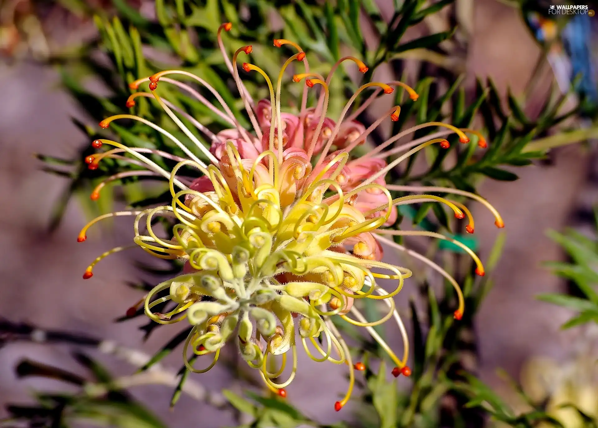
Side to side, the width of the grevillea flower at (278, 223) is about 95 mm.
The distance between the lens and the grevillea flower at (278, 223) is 142 mm.
